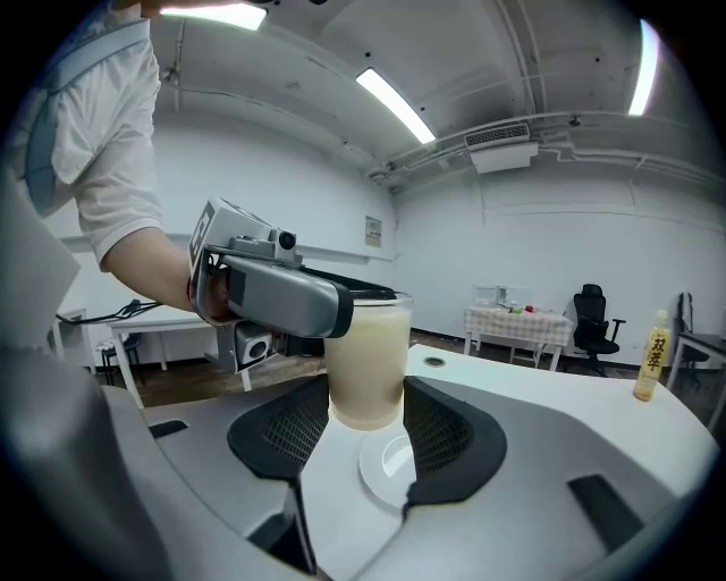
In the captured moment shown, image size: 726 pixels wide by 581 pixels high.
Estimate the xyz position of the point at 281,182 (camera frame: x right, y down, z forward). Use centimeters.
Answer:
(-103.8, -137.7, 179.8)

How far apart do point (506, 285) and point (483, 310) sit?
3.728 ft

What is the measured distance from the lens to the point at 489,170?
1.886 m

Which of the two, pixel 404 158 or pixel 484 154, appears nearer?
pixel 484 154

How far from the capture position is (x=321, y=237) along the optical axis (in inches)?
89.97

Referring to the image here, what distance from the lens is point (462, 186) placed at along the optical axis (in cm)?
239.4

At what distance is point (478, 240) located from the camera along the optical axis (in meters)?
2.338

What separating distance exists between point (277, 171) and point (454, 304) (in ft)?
10.634

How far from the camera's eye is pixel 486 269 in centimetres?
229.2

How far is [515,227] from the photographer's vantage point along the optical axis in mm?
1917

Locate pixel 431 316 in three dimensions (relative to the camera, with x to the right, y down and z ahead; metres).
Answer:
(1.210, 0.435, 2.963)

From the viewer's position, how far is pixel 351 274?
9.084 feet

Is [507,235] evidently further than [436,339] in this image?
No

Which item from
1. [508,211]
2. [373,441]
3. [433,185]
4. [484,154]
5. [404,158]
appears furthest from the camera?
[433,185]

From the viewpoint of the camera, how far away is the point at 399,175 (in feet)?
8.909

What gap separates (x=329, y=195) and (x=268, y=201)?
0.900 meters

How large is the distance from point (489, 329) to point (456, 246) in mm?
1662
